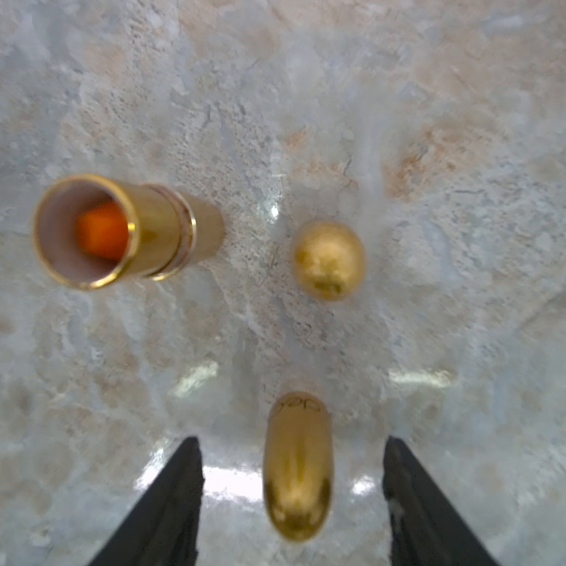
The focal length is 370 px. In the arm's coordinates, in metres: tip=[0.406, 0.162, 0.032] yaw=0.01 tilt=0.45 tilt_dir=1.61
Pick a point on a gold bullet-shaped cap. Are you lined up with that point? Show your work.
Gold bullet-shaped cap: pixel (296, 464)
Going straight down, the gripper lands at: (300, 456)
Error right in the picture ~ 0.000 m
Error up in the picture ~ 0.005 m (as if seen from straight overhead; perspective puts the point's pixel below the landing spot)
Picture right, in the arm's axes = (cos(yaw), sin(yaw)) = (cos(0.01), sin(0.01)) = (1.000, 0.010)
Picture up, in the arm's axes = (-sin(yaw), cos(yaw)) = (-0.010, 1.000)
Move = error right * picture right + error up * picture up = 0.000 * (1.000, 0.010) + 0.005 * (-0.010, 1.000) = (0.000, 0.005) m
Goal = tip + move = (0.406, 0.162) + (0.000, 0.005) = (0.406, 0.167) m
Length of the move = sqrt(0.000**2 + 0.005**2) = 0.005 m
Lined up (within 0.02 m)? 0.005 < 0.02, so yes
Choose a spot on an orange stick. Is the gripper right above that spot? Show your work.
Orange stick: pixel (113, 231)
Going straight down, the gripper lands at: (300, 456)
Error right in the picture ~ -0.028 m
Error up in the picture ~ 0.053 m
Picture right, in the arm's axes = (cos(yaw), sin(yaw)) = (cos(0.01), sin(0.01)) = (1.000, 0.010)
Picture up, in the arm's axes = (-sin(yaw), cos(yaw)) = (-0.010, 1.000)
Move = error right * picture right + error up * picture up = -0.028 * (1.000, 0.010) + 0.053 * (-0.010, 1.000) = (-0.029, 0.053) m
Goal = tip + move = (0.406, 0.162) + (-0.029, 0.053) = (0.377, 0.215) m
Length of the move = sqrt((-0.029)**2 + 0.053**2) = 0.060 m
Lined up (within 0.02 m)? 0.060 >= 0.02, so no
